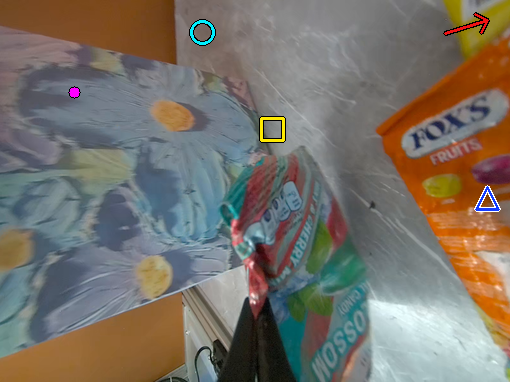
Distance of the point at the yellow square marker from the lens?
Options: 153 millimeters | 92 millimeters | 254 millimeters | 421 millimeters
254 millimeters
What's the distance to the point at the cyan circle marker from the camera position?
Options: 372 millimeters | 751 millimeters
372 millimeters
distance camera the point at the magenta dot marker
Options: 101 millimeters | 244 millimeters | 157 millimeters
157 millimeters
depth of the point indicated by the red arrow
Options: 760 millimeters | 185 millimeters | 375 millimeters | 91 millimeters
91 millimeters
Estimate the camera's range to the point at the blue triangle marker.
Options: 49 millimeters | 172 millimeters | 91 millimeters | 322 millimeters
91 millimeters
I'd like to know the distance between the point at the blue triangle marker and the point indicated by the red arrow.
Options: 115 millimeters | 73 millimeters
73 millimeters
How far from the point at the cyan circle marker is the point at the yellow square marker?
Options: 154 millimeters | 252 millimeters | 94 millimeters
252 millimeters
